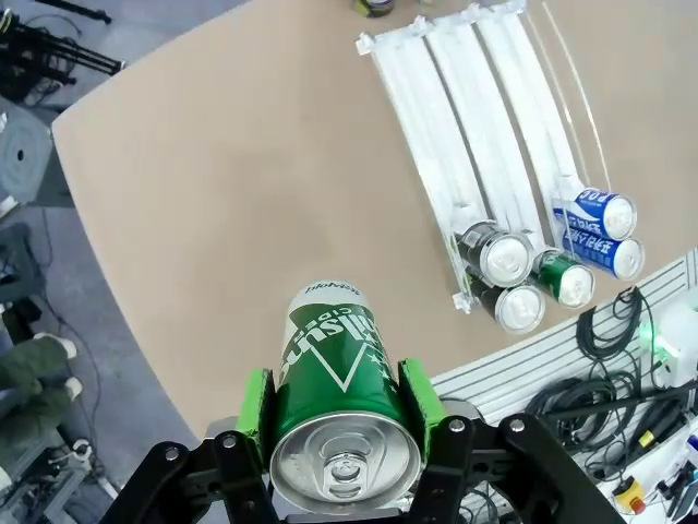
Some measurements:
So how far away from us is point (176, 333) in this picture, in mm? approximately 551 mm
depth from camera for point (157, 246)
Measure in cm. approximately 51.7 cm
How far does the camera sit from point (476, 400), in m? approximately 0.740 m
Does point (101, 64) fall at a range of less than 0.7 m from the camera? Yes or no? no
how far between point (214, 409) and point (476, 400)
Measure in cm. approximately 50.2 cm
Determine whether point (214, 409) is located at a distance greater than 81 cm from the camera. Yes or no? no
